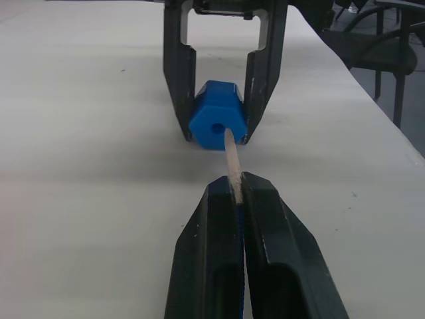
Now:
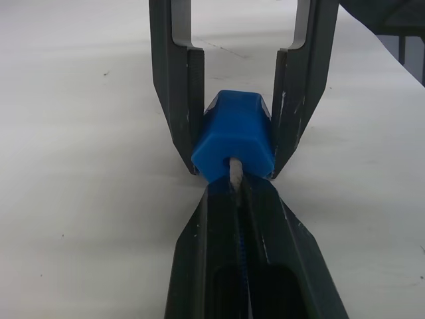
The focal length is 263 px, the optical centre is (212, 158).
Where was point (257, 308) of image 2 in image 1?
on the gripper
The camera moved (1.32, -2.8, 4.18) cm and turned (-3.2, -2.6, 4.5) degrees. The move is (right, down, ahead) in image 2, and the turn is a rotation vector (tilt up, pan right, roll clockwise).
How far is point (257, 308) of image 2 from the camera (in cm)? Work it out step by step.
Match in image 1: it moves with the camera, so can't triangulate
Depth ≈ 6.0 cm
